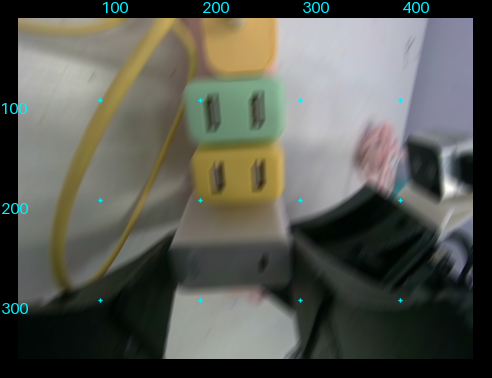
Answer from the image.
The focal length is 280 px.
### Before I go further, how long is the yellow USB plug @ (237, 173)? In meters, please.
0.039 m

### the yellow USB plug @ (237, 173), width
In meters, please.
0.026 m

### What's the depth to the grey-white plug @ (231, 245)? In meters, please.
0.118 m

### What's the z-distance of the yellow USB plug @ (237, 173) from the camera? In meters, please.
0.119 m

